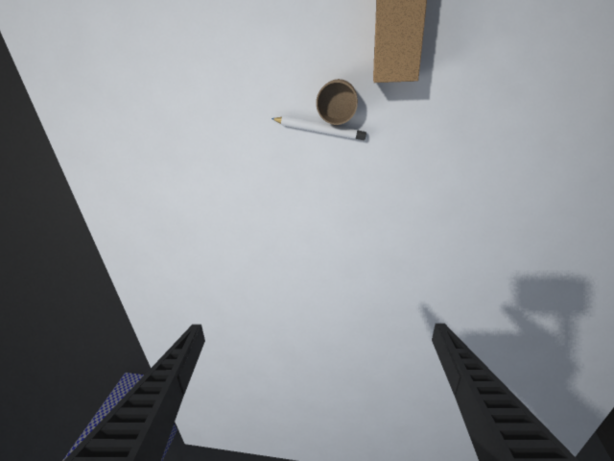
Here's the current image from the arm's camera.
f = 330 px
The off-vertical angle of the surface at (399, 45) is 90°.
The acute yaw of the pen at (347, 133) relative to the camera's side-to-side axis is 8°.
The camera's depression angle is 58°.
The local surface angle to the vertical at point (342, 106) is 90°.
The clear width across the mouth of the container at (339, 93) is 4 cm.
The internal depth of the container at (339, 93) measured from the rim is 2 cm.
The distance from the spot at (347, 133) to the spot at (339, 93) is 4 cm.
